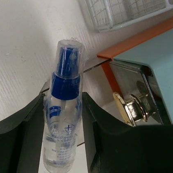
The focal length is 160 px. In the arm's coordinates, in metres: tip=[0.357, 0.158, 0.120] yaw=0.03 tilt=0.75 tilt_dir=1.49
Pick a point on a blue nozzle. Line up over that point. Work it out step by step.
Blue nozzle: pixel (64, 98)
Spot straight below the gripper: (64, 96)
Offset right in the picture ≈ -0.001 m
Offset up in the picture ≈ 0.006 m
Picture right, in the arm's axes = (cos(yaw), sin(yaw)) = (cos(0.03), sin(0.03)) = (1.000, 0.030)
Picture up, in the arm's axes = (-sin(yaw), cos(yaw)) = (-0.030, 1.000)
Move = offset right * picture right + offset up * picture up = -0.001 * (1.000, 0.030) + 0.006 * (-0.030, 1.000) = (-0.001, 0.006) m
New position = tip + move = (0.357, 0.158) + (-0.001, 0.006) = (0.356, 0.164) m
Length of the move = sqrt((-0.001)^2 + 0.006^2) = 0.006 m
Lined up to begin with (within 0.02 m)? 0.006 < 0.02, so yes
